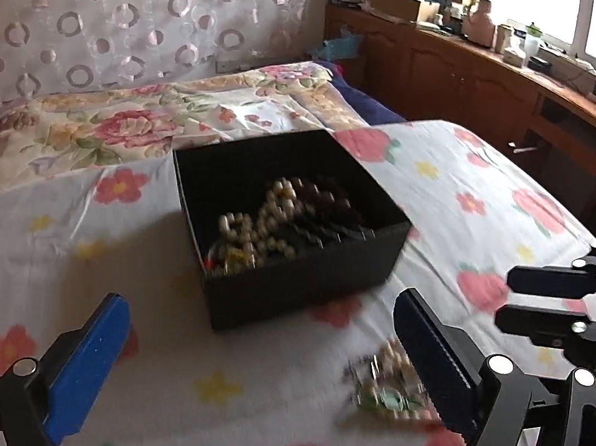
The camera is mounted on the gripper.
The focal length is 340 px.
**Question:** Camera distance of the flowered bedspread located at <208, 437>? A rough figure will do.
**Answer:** 6 inches

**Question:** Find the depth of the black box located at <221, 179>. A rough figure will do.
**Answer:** 11 inches

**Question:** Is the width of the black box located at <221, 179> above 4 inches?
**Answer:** Yes

